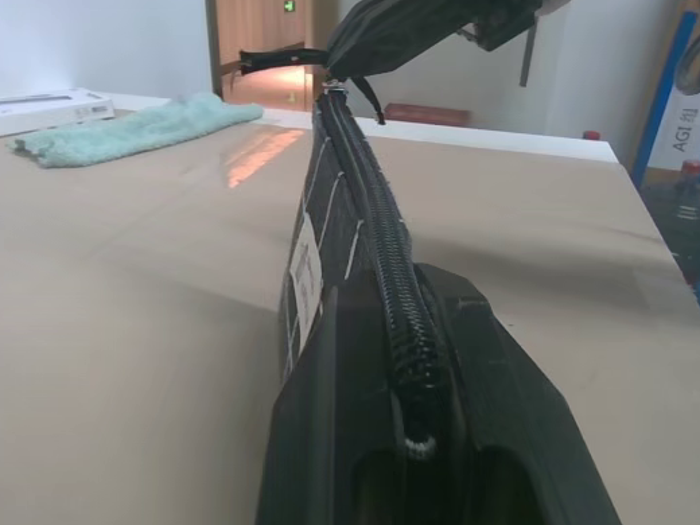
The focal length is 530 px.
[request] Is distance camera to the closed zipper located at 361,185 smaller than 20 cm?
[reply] Yes
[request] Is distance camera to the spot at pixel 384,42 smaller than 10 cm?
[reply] No
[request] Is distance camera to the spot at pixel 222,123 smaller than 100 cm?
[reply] Yes
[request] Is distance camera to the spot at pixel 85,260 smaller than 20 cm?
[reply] No
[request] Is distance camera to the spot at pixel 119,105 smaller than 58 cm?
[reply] No
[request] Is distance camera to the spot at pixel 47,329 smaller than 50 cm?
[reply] Yes
